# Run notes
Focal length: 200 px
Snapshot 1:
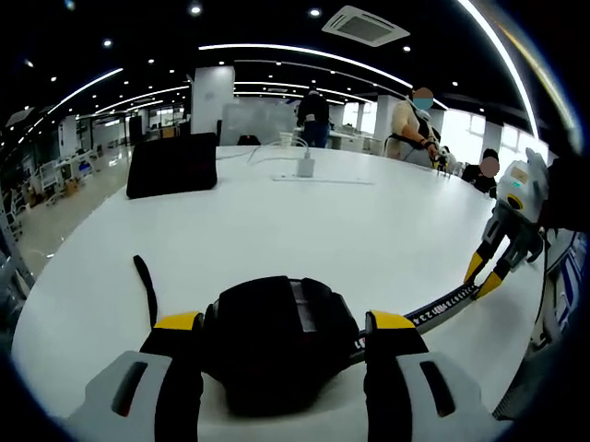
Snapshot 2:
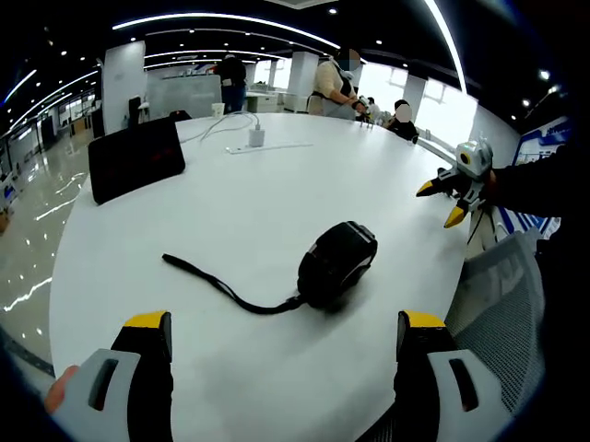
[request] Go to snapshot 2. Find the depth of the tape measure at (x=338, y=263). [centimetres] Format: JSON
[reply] {"value_cm": 16.2}
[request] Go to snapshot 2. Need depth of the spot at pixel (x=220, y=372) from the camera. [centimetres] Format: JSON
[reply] {"value_cm": 13.3}
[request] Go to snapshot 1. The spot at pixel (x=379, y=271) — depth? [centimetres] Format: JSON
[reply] {"value_cm": 22.6}
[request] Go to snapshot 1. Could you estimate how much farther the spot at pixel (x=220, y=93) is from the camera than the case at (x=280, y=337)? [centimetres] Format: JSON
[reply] {"value_cm": 401.9}
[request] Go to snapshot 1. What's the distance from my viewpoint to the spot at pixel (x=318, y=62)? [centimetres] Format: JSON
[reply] {"value_cm": 369.5}
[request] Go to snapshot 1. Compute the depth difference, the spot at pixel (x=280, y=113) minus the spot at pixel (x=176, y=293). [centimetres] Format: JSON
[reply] {"value_cm": 89.3}
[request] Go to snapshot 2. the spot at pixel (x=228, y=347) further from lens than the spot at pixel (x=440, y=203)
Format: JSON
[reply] {"value": false}
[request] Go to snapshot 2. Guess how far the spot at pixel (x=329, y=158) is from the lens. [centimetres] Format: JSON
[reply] {"value_cm": 57.9}
